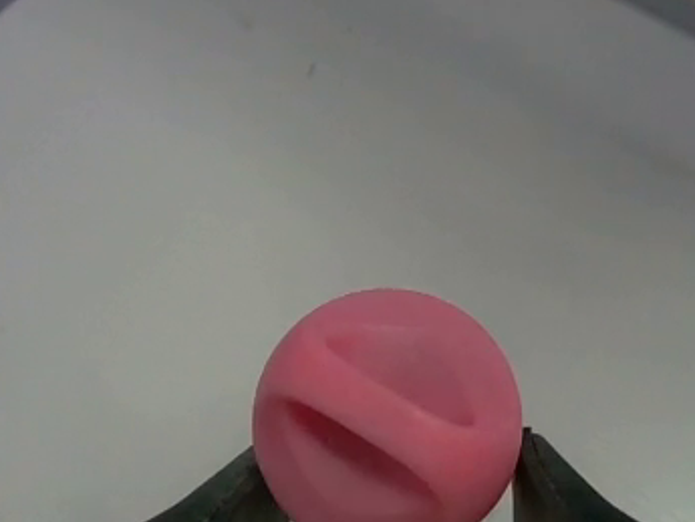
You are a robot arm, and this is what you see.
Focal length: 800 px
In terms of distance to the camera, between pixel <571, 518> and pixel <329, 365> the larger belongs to pixel <329, 365>.
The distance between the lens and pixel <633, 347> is 35.1 cm.
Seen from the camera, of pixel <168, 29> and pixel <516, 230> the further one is pixel <168, 29>.
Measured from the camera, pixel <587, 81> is 42.7 cm away.
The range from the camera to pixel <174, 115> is 45.4 cm.
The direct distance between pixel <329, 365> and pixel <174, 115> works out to 35.4 cm.
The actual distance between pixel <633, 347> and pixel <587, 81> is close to 15.4 cm.
